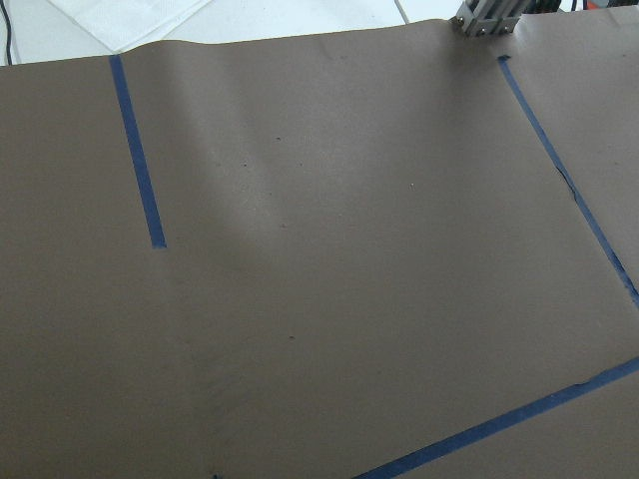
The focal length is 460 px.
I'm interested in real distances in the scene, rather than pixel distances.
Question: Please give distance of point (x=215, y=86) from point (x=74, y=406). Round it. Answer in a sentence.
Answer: The segment joining point (x=215, y=86) and point (x=74, y=406) has a length of 11 in.

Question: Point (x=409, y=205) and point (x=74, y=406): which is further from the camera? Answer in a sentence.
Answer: Of point (x=409, y=205) and point (x=74, y=406), the camera is farther from point (x=409, y=205).

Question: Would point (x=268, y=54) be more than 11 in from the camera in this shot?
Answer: yes

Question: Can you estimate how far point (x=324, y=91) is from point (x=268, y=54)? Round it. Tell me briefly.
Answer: distance from point (x=268, y=54) to point (x=324, y=91) is roughly 3 in

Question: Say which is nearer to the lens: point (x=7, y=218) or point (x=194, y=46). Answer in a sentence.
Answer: Comparing point (x=7, y=218) with point (x=194, y=46), the nearer to the camera is point (x=7, y=218).

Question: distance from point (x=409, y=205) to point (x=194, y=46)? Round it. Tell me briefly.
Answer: From point (x=409, y=205) to point (x=194, y=46) it is 10 in.

